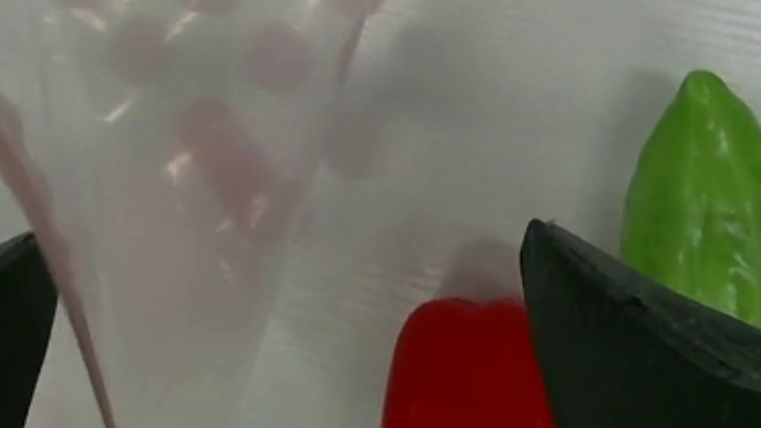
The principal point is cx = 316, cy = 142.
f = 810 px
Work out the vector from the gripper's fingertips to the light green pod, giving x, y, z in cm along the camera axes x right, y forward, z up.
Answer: (11.1, 6.4, -0.2)
